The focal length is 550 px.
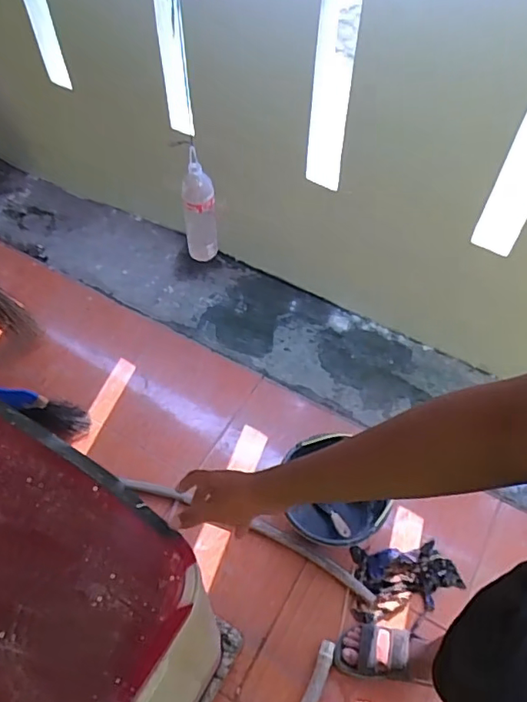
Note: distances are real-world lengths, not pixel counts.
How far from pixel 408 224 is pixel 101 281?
1.03 metres

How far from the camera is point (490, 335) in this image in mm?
1642

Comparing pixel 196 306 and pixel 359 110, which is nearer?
pixel 359 110

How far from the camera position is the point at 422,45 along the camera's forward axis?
1015 mm

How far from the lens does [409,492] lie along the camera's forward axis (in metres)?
0.51

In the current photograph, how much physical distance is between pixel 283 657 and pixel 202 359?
899mm

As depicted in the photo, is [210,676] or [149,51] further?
[149,51]

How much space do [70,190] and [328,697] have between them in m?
1.93

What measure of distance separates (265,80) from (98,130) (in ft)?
2.96

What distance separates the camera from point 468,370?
1.75 metres

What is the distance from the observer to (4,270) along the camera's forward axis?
1.90m

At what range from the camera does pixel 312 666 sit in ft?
4.30

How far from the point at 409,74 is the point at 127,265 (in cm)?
114.0

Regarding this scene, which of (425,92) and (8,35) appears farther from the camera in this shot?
(8,35)

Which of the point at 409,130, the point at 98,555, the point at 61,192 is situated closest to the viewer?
the point at 98,555

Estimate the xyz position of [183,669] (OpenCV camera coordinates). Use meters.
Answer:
(-0.169, 0.677, 1.161)

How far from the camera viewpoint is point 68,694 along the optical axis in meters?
0.56

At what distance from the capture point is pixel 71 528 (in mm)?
656

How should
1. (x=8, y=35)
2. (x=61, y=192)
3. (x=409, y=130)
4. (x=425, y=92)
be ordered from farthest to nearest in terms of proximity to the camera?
1. (x=61, y=192)
2. (x=8, y=35)
3. (x=409, y=130)
4. (x=425, y=92)

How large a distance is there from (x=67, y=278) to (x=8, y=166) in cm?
58.7

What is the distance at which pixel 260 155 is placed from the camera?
4.882 feet

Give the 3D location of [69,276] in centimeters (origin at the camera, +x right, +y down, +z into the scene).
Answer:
(-67.7, -25.9, 190.5)

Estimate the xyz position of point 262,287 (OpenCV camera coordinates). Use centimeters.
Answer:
(-0.4, -22.3, 192.0)
